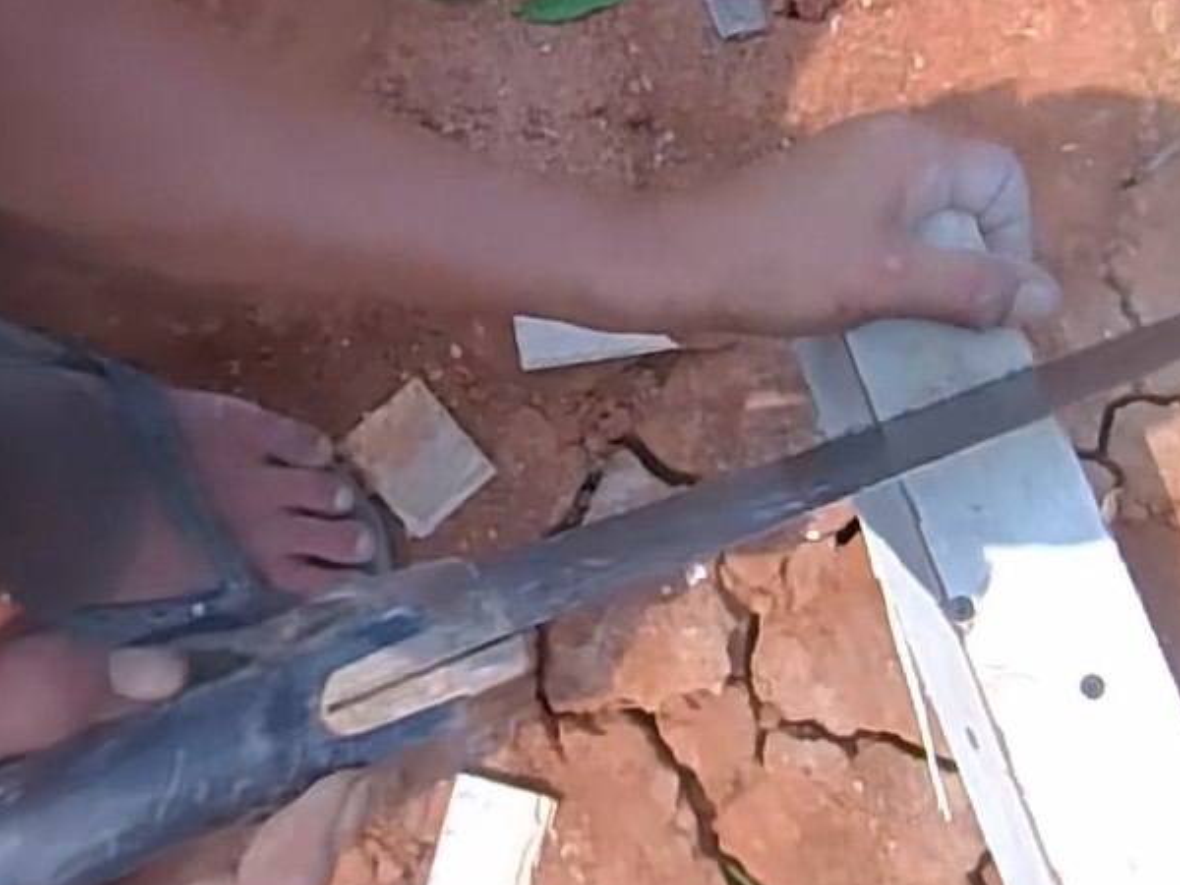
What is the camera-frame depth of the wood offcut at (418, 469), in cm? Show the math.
Edges: (371, 410), (457, 511)
True size parallel to the image plane ≈ 6.2 cm
Size in pixels = √((457 - 371)² + (511 - 410)²) = 133 px
Focal length ≈ 1210 px
Depth = focal length · true size / size in pixels = 1210 · 6.2 / 133 = 56.4 cm
